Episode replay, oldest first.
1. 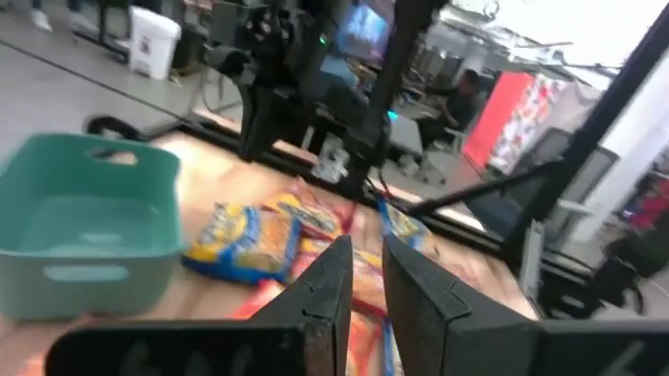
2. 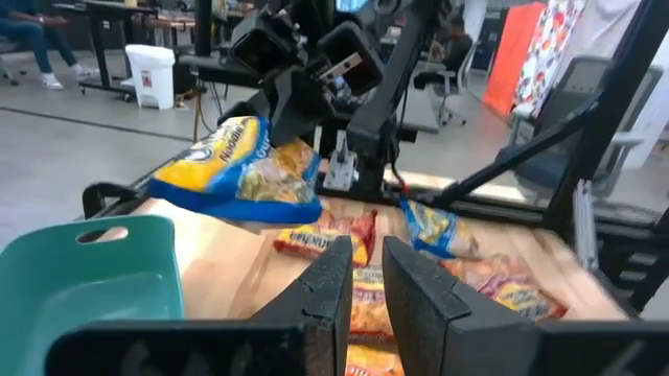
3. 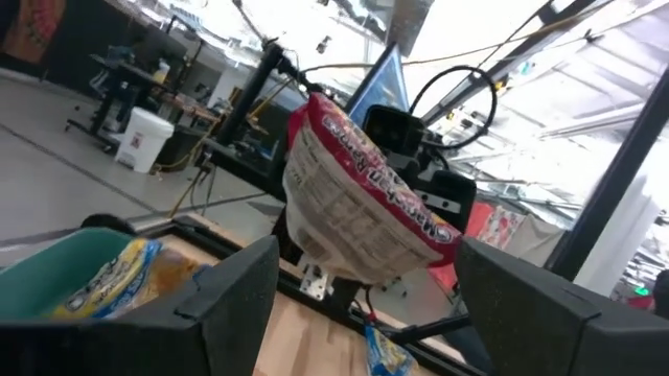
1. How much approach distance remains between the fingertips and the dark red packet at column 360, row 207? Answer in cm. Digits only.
9.1
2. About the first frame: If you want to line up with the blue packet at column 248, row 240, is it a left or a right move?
left
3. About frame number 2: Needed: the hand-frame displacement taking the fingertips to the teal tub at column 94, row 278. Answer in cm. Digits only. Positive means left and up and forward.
[28.6, -16.7, 22.6]
